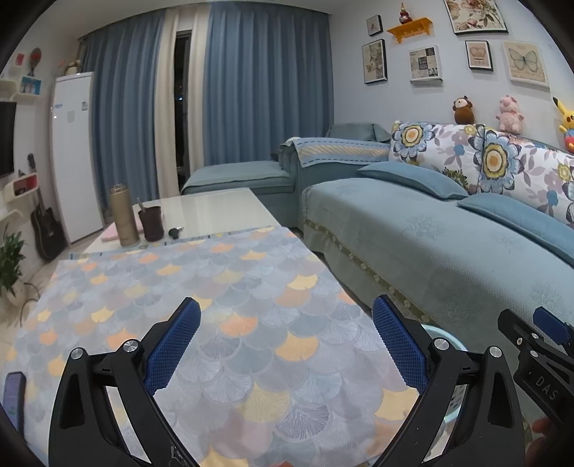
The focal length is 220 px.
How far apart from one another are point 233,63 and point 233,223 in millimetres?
2148

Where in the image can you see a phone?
[14,395]

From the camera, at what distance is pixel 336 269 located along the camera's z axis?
3.292 feet

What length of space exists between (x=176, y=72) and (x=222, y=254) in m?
2.48

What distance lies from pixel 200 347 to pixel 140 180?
2324 mm

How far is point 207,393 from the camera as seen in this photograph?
7.57 inches

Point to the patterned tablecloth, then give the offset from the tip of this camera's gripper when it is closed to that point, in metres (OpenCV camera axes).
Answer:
[201, 287], offset (-0.158, 0.057, 0.250)

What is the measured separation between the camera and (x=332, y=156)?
1.21 m

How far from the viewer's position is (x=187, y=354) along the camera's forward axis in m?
0.24

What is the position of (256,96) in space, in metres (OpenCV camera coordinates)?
(-0.326, -1.517, 2.009)

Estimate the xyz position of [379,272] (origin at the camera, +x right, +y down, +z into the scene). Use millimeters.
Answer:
(320, 118, 711)

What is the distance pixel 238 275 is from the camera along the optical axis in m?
0.42

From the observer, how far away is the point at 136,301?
32.8 cm

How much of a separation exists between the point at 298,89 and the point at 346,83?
0.55m

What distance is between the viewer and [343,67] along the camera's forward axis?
1.89 metres

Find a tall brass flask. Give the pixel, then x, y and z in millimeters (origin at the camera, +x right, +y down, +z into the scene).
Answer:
(123, 215), at (-472, -65, 507)

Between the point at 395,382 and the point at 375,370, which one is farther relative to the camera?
the point at 375,370

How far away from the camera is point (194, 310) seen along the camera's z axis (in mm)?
101

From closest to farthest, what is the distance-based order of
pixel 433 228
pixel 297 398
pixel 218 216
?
pixel 297 398 < pixel 433 228 < pixel 218 216

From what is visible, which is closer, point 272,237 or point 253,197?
point 272,237

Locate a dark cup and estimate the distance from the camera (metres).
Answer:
(153, 222), 0.563 metres
